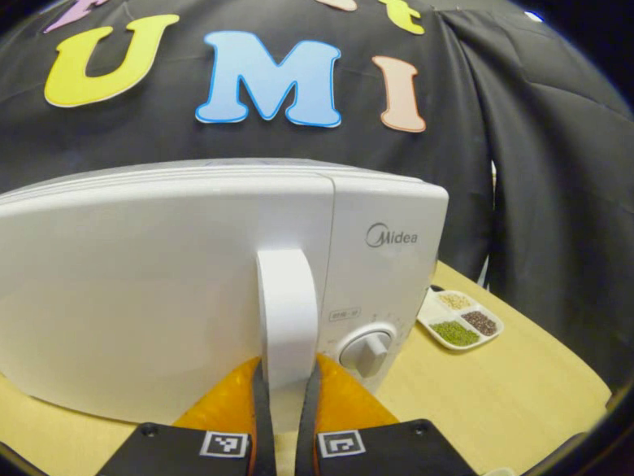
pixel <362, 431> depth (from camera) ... 6.5 centimetres
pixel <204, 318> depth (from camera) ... 12.6 centimetres
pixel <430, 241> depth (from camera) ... 15.6 centimetres
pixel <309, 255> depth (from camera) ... 13.2 centimetres
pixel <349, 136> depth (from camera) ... 66.0 centimetres
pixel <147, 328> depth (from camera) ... 11.7 centimetres
